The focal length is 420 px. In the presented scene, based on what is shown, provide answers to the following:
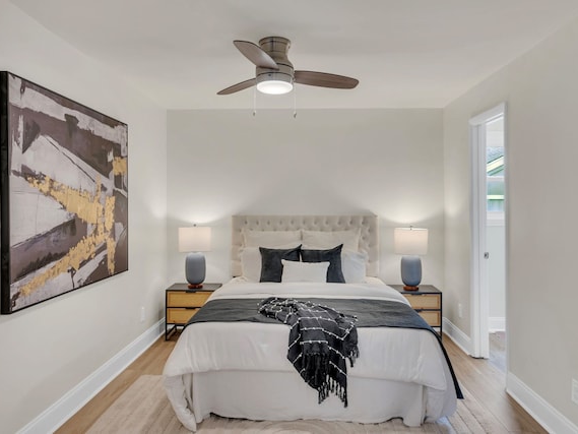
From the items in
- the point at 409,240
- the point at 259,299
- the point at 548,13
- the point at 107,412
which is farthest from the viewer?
the point at 409,240

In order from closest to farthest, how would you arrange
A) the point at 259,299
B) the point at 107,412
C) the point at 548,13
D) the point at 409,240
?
the point at 548,13, the point at 107,412, the point at 259,299, the point at 409,240

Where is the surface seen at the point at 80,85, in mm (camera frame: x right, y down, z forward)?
(-1523, -959, 3094)

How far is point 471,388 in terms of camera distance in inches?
131

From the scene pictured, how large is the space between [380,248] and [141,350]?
2.80 meters

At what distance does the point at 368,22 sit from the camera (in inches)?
102

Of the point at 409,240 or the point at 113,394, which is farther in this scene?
the point at 409,240

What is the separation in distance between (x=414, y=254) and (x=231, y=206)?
7.05 feet

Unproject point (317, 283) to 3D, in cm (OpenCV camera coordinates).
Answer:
(27, 61, 394)

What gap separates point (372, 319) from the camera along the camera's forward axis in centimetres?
290

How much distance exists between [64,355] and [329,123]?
11.6 feet

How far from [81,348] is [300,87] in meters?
2.91

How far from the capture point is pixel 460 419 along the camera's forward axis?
9.33 ft

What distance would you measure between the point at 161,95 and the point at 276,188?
1.61 meters

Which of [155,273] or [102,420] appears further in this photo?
[155,273]

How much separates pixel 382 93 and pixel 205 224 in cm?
245

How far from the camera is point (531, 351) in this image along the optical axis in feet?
9.75

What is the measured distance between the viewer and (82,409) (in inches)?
118

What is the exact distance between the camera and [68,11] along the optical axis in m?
2.43

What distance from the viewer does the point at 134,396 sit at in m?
3.18

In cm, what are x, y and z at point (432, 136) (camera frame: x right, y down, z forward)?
(166, -93, 492)

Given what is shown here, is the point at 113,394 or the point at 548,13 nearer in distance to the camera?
the point at 548,13

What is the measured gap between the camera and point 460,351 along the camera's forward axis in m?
4.19
